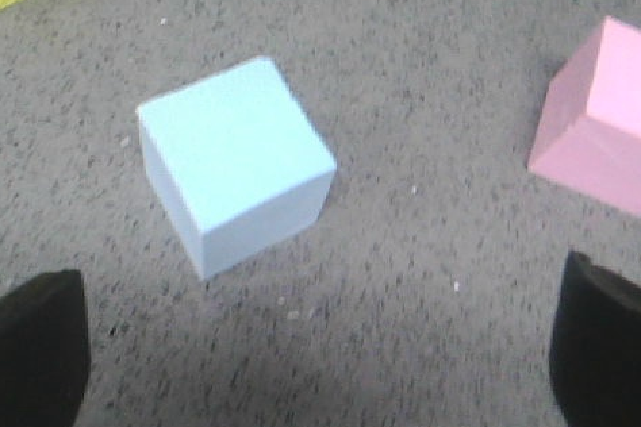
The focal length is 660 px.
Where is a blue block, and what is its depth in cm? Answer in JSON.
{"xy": [240, 166], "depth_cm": 25.5}
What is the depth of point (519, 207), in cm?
33.5
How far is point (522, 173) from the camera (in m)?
0.344
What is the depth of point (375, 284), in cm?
30.5
